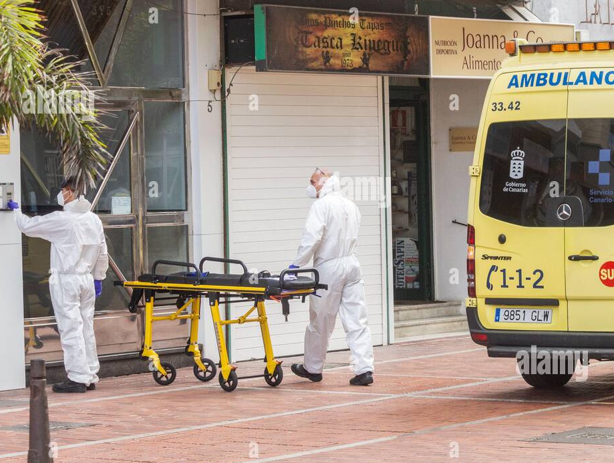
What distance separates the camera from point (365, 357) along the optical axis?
45.3 feet

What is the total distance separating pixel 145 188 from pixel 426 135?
17.7ft

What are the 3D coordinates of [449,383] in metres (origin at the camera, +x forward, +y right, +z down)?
(13.87, 1.39, 1.48)

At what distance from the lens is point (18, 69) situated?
1008 centimetres

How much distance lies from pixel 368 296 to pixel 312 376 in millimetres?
3480

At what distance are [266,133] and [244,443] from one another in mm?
6326

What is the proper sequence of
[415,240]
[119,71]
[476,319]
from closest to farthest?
[476,319] < [119,71] < [415,240]

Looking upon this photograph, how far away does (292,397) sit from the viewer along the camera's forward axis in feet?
43.1

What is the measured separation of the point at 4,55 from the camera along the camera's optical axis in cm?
1001

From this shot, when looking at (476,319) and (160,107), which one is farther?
(160,107)

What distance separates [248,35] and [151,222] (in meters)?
2.29

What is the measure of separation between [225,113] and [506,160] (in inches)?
181

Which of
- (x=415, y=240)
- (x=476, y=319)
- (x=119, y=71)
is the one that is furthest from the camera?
(x=415, y=240)

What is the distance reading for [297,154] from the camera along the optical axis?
1662 centimetres

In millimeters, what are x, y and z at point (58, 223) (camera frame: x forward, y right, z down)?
(13460, -2329, -76)

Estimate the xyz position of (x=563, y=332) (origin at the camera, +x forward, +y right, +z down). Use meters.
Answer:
(11.58, 2.09, 0.82)

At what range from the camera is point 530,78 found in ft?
39.2

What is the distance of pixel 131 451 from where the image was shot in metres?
10.2

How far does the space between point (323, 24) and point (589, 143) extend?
17.4 feet

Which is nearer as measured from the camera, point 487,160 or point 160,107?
point 487,160

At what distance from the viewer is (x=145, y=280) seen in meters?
13.6

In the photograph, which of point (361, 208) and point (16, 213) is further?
point (361, 208)

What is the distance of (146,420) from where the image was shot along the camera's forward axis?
11.9m
